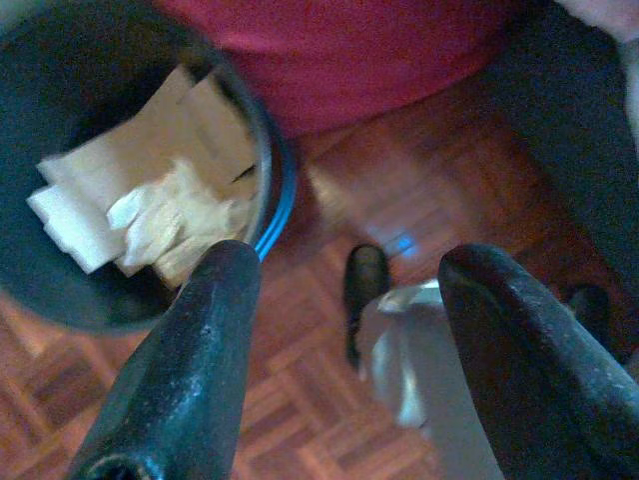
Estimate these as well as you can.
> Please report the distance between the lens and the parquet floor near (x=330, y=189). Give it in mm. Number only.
617
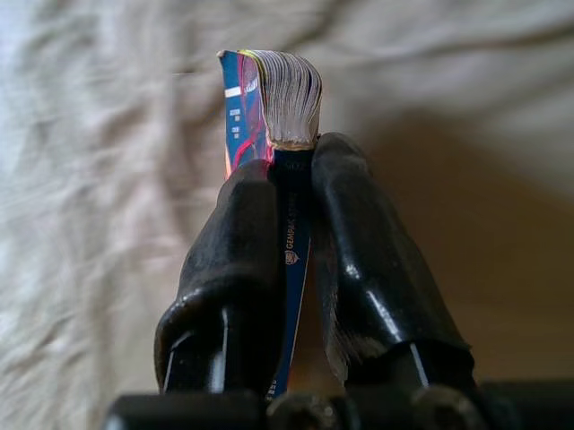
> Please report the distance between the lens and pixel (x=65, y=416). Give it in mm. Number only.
409
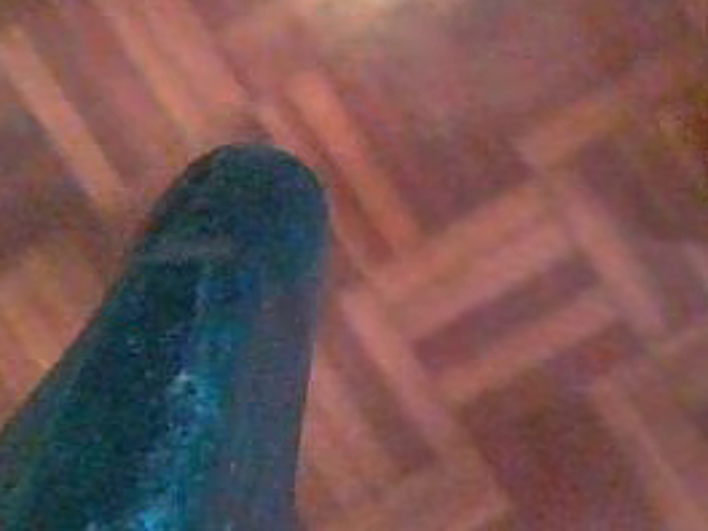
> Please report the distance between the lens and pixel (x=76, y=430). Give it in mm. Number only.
65
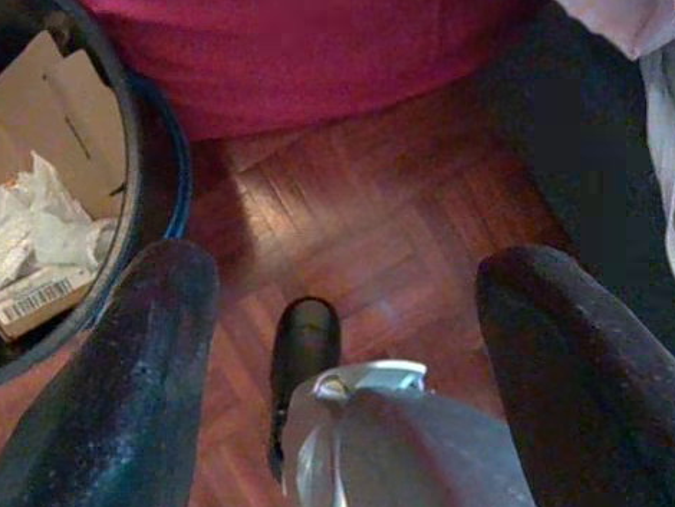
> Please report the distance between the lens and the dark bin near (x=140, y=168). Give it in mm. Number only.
363
